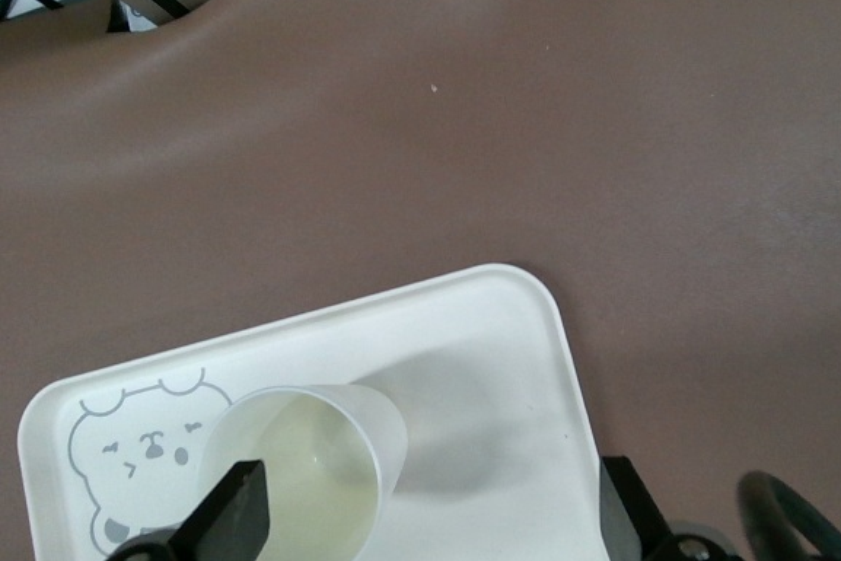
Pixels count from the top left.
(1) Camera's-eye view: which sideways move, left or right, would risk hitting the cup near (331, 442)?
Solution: Left
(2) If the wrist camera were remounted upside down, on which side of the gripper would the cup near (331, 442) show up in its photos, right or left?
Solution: Right
